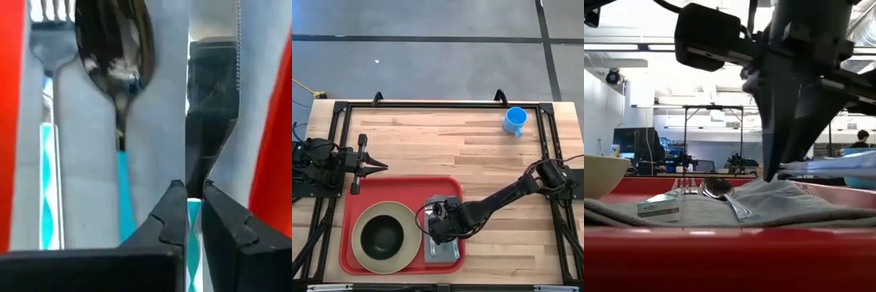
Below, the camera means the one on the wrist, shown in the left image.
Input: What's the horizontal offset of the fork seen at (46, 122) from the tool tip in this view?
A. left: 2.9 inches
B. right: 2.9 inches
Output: A
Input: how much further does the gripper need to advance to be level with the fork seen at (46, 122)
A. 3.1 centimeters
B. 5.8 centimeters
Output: A
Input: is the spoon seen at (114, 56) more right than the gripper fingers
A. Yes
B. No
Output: B
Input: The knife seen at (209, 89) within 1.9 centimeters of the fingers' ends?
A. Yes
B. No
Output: B
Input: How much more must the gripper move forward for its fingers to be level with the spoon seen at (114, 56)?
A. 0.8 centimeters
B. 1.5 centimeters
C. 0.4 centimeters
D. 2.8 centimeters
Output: D
